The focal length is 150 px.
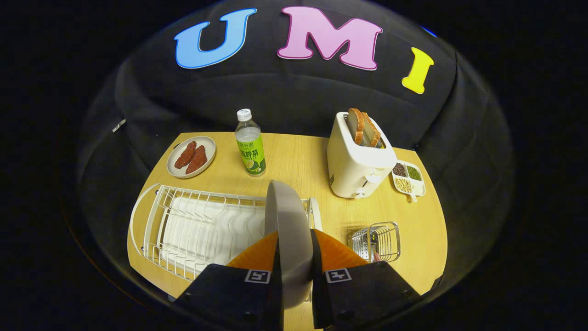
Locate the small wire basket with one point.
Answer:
(376, 241)

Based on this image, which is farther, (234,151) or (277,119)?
(277,119)

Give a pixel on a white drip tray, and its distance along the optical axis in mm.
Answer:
(220, 227), 294 mm

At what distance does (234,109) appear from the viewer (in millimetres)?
486

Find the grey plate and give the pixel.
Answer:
(288, 230)

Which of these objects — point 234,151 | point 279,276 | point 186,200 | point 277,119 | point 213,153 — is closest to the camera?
point 279,276

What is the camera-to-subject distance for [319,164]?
0.469 metres

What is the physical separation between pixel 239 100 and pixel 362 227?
1.983 feet

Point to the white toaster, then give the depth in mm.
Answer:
(355, 166), 283 mm

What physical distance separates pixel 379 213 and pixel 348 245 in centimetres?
14.2

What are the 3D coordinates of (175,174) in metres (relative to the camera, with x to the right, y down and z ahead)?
(-0.400, 0.009, 0.373)

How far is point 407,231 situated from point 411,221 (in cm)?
4.3

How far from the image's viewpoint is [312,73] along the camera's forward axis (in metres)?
0.392

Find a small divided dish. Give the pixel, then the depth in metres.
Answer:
(408, 179), 0.432 metres

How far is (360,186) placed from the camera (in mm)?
332

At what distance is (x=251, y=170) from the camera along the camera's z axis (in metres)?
0.388

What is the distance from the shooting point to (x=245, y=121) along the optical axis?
0.934 ft

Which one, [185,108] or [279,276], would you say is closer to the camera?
[279,276]

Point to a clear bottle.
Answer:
(250, 143)

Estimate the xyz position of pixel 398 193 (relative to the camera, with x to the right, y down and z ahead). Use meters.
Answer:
(0.326, 0.081, 0.408)

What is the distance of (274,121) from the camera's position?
55.1cm

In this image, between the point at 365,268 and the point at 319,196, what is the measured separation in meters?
0.331

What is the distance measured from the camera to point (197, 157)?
41.2cm
